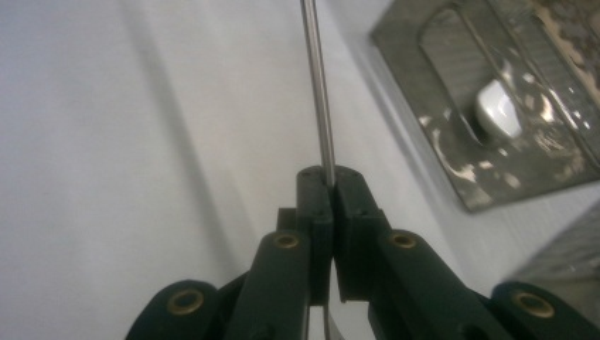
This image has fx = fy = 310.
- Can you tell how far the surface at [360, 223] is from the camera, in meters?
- I'd say 0.08 meters.
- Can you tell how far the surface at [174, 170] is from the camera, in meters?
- I'd say 0.14 meters.
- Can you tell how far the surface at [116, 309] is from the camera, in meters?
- I'd say 0.12 meters.
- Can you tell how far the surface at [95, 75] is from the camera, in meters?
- I'd say 0.15 meters.
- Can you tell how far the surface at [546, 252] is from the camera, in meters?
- I'd say 0.21 meters.
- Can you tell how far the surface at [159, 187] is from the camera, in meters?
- I'd say 0.14 meters.
